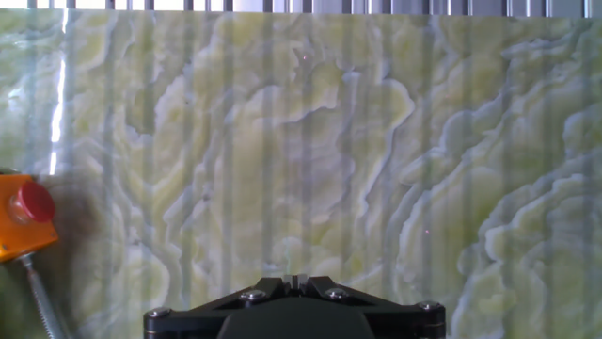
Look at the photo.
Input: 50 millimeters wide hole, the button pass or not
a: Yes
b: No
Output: a: Yes
